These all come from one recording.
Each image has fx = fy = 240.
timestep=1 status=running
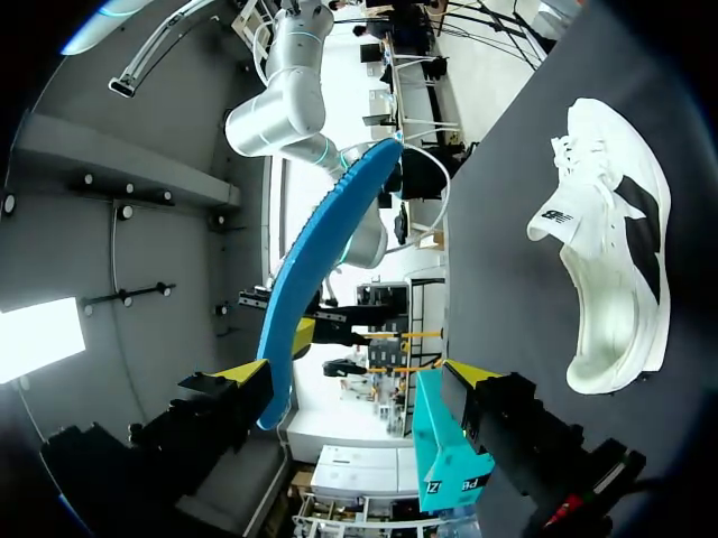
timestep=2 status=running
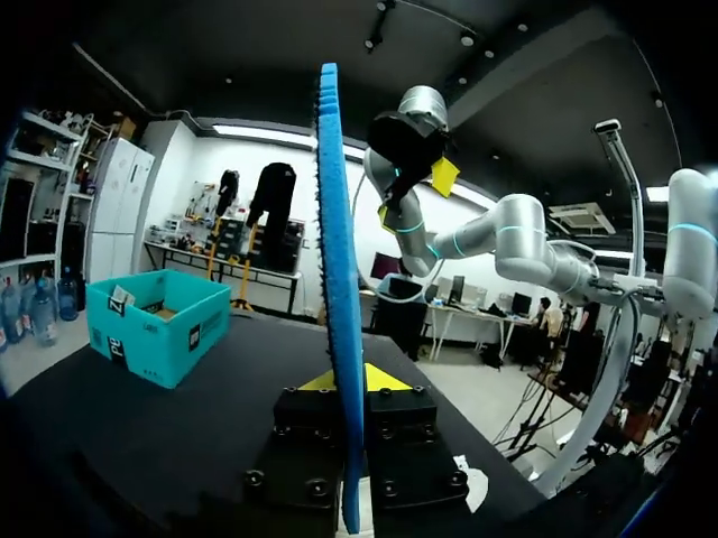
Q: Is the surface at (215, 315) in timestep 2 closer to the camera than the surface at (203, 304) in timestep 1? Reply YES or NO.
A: YES
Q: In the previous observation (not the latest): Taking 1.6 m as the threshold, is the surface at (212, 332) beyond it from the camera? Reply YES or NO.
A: YES
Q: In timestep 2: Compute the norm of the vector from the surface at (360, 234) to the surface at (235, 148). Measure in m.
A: 2.38 m
